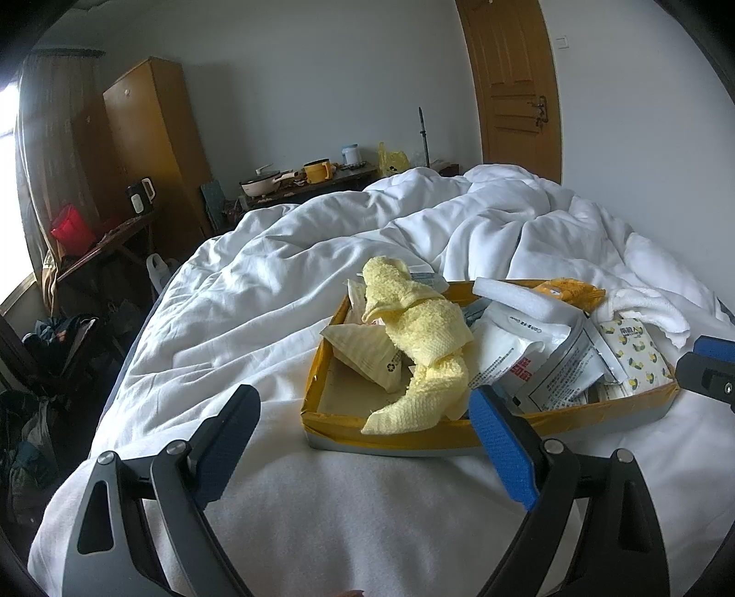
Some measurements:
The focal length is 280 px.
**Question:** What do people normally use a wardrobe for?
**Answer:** Storing clothes

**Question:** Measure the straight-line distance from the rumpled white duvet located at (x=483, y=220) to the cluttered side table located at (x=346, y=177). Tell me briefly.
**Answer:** I'd say 148.4 cm.

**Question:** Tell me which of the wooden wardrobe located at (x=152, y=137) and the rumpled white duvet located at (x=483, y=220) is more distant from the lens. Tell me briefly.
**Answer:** The wooden wardrobe is deeper.

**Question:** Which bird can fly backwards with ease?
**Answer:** The hummingbird

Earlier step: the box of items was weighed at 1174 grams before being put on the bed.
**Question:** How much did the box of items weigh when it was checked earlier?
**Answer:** The box of items weighed 1174 grams.

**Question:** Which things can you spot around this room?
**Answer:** Bed, duvet, box of packets, towels, wardrobe, door, curtain, pans

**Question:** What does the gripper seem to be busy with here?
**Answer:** It seems to be handling or sorting items in a shallow box on a bed.

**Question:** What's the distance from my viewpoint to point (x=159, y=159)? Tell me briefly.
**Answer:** Estimated at 132.2 cm.

